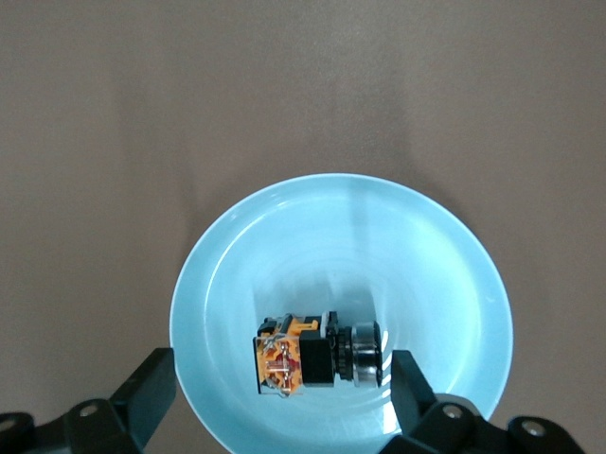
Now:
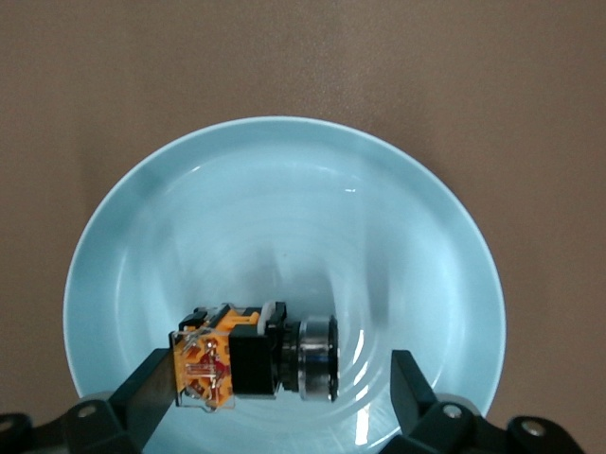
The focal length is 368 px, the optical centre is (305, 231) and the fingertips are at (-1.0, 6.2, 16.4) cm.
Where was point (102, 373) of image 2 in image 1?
[196, 372]
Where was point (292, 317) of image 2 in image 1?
[343, 323]
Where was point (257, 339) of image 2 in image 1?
[320, 341]
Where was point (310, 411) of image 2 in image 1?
[359, 397]
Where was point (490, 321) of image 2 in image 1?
[499, 325]
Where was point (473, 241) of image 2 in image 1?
[483, 262]
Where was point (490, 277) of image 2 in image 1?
[498, 290]
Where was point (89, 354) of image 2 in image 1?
[187, 359]
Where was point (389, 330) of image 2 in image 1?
[419, 332]
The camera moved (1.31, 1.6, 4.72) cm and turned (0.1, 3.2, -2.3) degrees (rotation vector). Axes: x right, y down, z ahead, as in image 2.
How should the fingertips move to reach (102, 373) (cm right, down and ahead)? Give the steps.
Same point in image 1: (196, 372)
Lens distortion: small
With the camera's turn undone = (196, 372) rotated by (-0.1, -3.2, 2.3) degrees = (167, 370)
Parallax in x = 167 - 102 = 65 px
Pixels from centre = 167 - 305 = -138 px
Depth = (focal length × move right - pixels from centre × move ahead) / parallax = (368 × 1.31 - (-138) × 4.72) / 65 = (482.08 - (-651.36)) / 65 = 1133.44 / 65 = 17.4 cm
Right of the camera = (x - centre x) × depth / focal length = (102 - 305) × 17.4 / 368 = -9.6 cm
Down from the camera = (y - centre y) × depth / focal length = (373 - 231) × 17.4 / 368 = 6.7 cm
From the fingertips = (right, down, depth) - fingertips = (-9.6, 6.7, 17.4) - (-1.0, 6.2, 16.4) = (-8.6, 0.5, 1.0) cm
Between the fingers? no
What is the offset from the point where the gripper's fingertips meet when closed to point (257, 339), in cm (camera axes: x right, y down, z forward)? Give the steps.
Same point in image 1: (320, 341)
Lens distortion: small
With the camera's turn undone = (320, 341) rotated by (-0.1, -3.2, 2.3) degrees = (295, 342)
Parallax in x = 295 - 257 = 38 px
Pixels from centre = 295 - 305 = -10 px
Depth = (focal length × move right - pixels from centre × move ahead) / parallax = (368 × 1.31 - (-10) × 4.72) / 38 = (482.08 - (-47.2)) / 38 = 529.28 / 38 = 13.9 cm
Right of the camera = (x - centre x) × depth / focal length = (257 - 305) × 13.9 / 368 = -1.8 cm
Down from the camera = (y - centre y) × depth / focal length = (339 - 231) × 13.9 / 368 = 4.1 cm
From the fingertips = (right, down, depth) - fingertips = (-1.8, 4.1, 13.9) - (-1.0, 6.2, 16.4) = (-0.8, -2.1, -2.5) cm
Between the fingers? no
